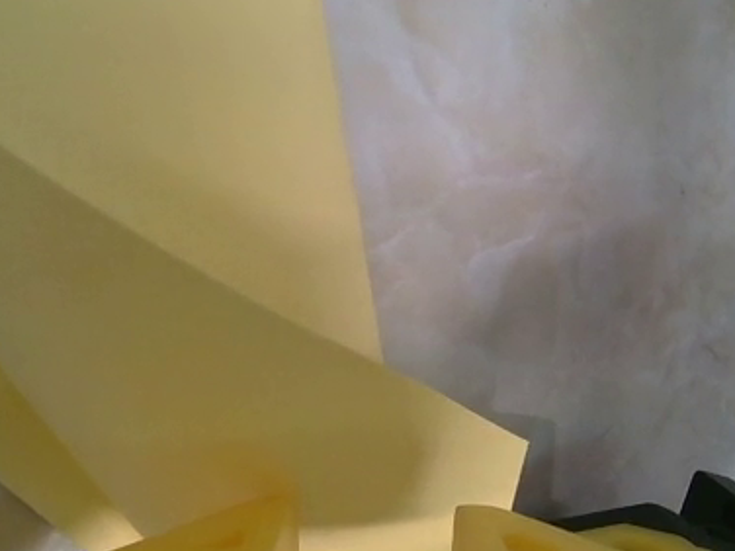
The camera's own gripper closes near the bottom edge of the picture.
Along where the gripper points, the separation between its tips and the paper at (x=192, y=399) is 1.4 cm.
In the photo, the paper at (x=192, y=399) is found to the left of the gripper.
